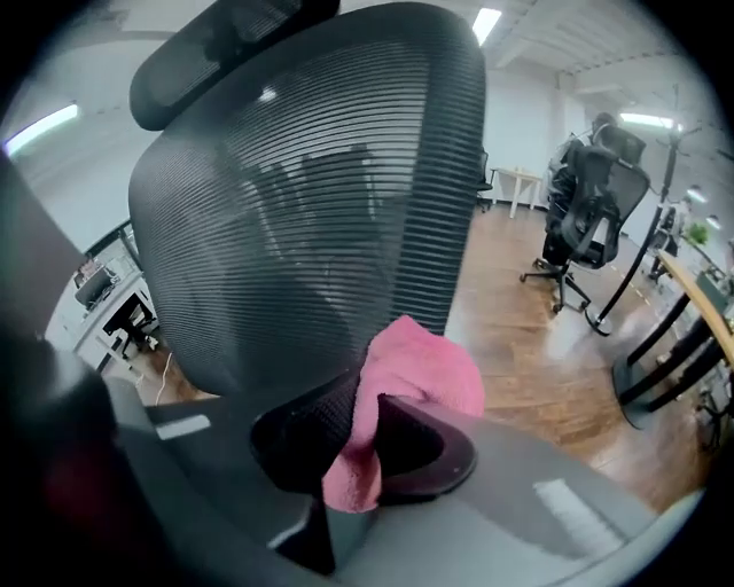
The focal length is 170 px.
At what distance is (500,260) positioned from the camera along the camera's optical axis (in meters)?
1.43

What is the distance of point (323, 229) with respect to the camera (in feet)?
0.35

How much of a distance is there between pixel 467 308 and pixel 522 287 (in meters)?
0.59

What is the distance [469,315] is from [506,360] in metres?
0.36

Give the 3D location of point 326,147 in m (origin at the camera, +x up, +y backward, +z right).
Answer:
(0.100, -0.101, -0.029)

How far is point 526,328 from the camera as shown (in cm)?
86.8

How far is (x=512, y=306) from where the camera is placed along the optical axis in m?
1.02

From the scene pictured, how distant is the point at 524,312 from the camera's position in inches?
37.70

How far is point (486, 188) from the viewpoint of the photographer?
2314 mm

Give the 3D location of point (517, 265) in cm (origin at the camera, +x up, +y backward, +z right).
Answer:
(22.4, -133.8, 143.9)

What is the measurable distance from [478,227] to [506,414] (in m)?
2.20

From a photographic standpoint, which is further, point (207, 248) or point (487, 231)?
point (487, 231)

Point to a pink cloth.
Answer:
(412, 377)

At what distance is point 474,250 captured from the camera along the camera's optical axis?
1.63m

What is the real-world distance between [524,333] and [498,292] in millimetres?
379

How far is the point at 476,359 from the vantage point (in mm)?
814
